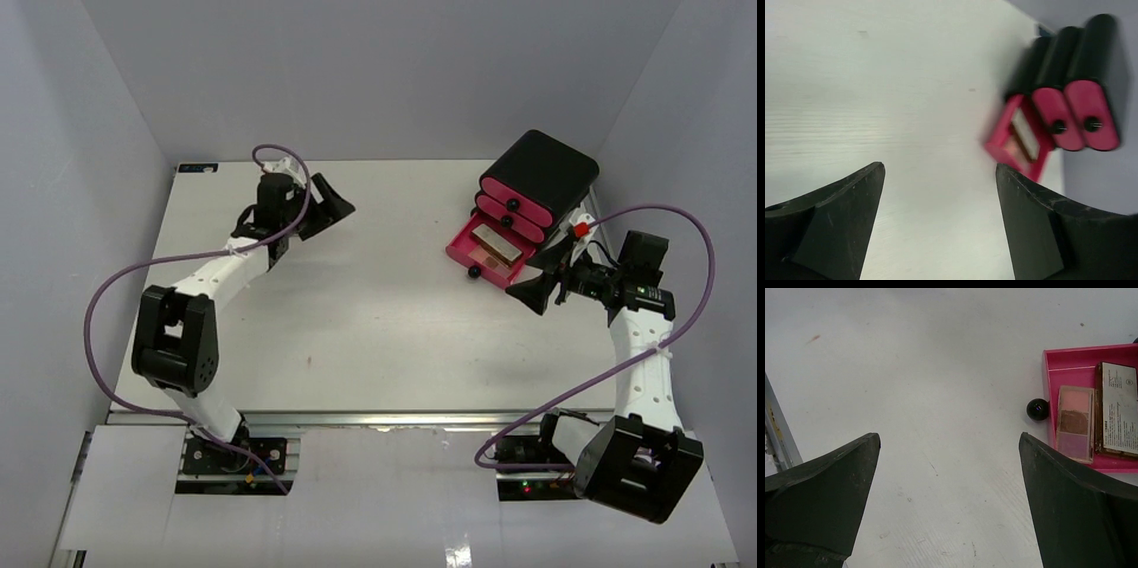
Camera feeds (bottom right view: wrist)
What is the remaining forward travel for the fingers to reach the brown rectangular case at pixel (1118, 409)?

roughly 128mm

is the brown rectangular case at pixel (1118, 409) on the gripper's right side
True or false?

true

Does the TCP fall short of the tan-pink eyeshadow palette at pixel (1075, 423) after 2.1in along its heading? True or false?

true

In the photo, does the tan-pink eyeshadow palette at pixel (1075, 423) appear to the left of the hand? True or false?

false

